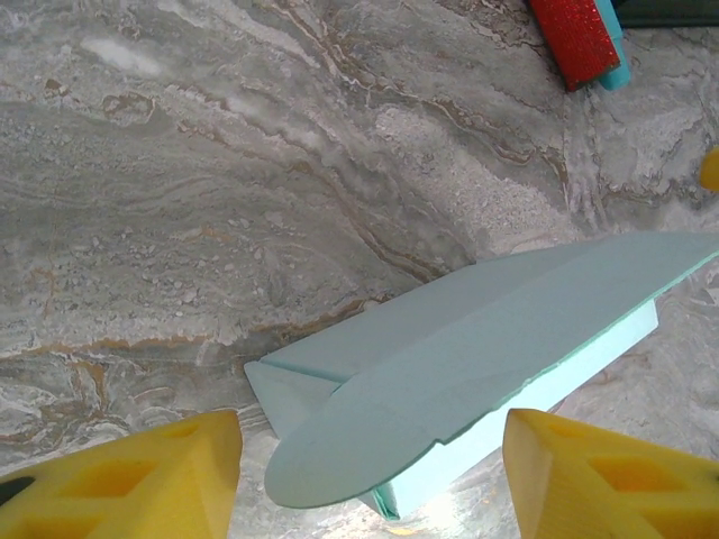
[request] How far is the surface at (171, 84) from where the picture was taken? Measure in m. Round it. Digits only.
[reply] 0.22
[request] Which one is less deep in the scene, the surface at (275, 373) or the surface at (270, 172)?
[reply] surface at (275, 373)
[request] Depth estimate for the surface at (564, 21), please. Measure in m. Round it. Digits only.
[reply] 0.33
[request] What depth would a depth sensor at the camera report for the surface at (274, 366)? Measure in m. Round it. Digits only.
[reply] 0.18
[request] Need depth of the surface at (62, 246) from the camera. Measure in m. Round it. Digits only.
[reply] 0.18
